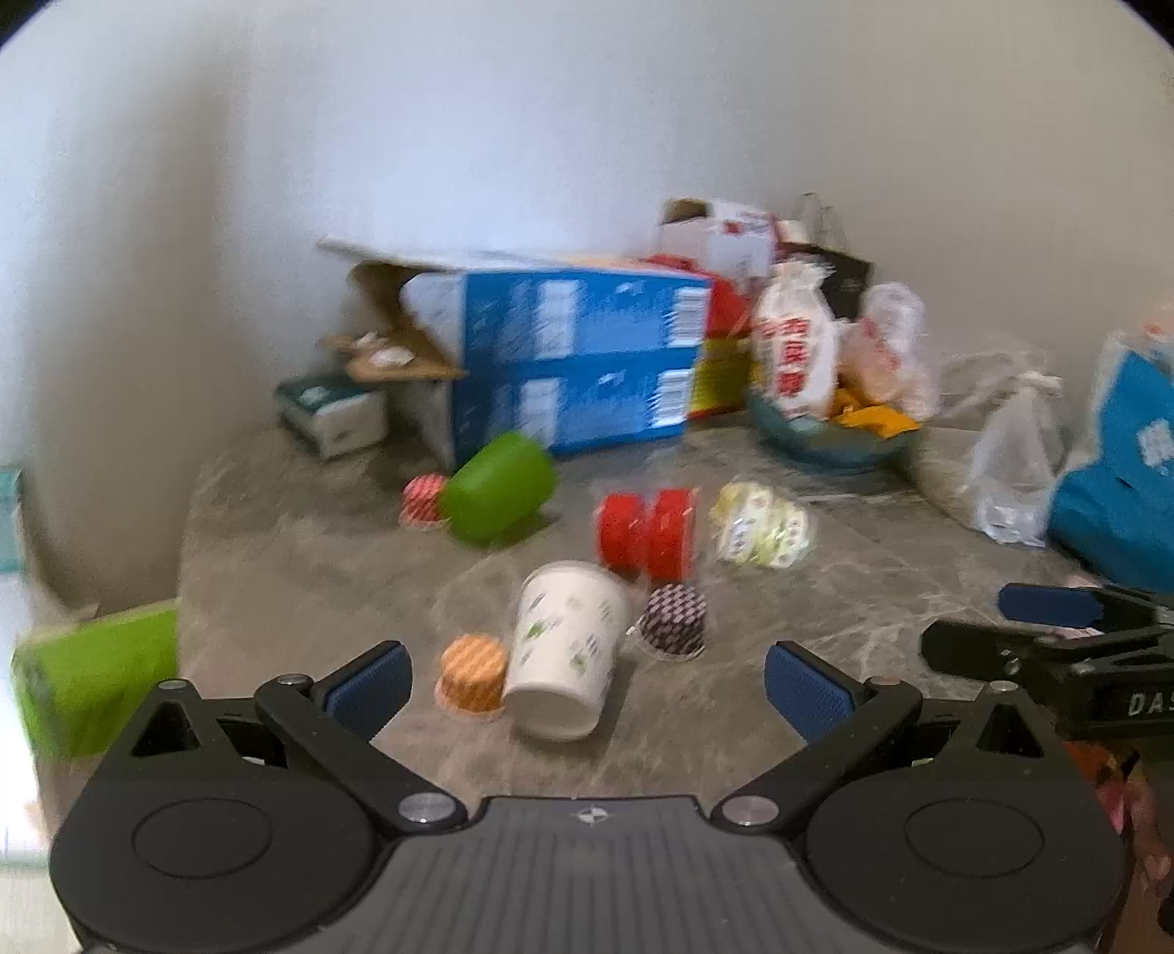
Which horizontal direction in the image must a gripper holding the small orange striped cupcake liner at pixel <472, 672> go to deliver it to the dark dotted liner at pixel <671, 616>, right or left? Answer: Right.
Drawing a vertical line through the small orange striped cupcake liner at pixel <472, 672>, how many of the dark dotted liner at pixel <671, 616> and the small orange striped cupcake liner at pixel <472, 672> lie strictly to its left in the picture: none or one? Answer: None.
